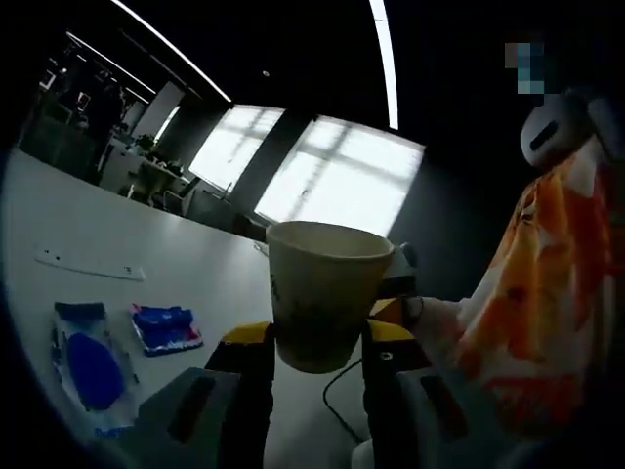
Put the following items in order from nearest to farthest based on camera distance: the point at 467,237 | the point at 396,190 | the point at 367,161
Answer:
the point at 467,237, the point at 396,190, the point at 367,161

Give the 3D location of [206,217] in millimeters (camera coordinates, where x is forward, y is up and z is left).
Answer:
(1338, 105, 811)

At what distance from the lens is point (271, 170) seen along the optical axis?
2871 mm

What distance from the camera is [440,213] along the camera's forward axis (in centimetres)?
201.6

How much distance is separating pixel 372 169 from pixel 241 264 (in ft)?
6.93

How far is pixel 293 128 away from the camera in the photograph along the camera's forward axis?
296.4cm

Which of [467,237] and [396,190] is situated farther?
[396,190]

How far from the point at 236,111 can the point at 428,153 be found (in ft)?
12.40

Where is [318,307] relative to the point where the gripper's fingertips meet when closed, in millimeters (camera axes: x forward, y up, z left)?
(-40, 18, -3)

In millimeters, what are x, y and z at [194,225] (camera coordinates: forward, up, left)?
(973, 36, 668)

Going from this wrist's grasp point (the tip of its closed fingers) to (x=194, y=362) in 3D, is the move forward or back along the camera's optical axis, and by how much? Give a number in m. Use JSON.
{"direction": "forward", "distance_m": 0.117}

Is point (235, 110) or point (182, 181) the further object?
point (235, 110)

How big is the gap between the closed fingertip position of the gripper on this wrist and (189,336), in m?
0.31

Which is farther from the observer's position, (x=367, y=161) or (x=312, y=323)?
(x=367, y=161)

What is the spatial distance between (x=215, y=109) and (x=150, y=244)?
4.93m

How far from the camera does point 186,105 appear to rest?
4338 mm

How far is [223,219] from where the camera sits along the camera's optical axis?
1483 mm

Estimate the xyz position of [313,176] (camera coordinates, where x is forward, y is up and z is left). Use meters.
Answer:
(2.700, 0.742, 0.061)

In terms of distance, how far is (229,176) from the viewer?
315.3 centimetres

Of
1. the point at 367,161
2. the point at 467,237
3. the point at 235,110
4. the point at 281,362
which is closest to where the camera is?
the point at 281,362

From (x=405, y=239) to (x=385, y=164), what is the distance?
99.9cm

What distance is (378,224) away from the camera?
230.1 cm

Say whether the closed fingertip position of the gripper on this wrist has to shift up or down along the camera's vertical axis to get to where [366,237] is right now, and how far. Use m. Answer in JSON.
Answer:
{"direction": "up", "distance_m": 0.047}

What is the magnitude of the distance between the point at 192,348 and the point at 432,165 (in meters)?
2.67

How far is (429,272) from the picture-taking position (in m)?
1.94

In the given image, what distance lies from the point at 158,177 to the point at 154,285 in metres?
3.37

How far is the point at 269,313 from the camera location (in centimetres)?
59.1
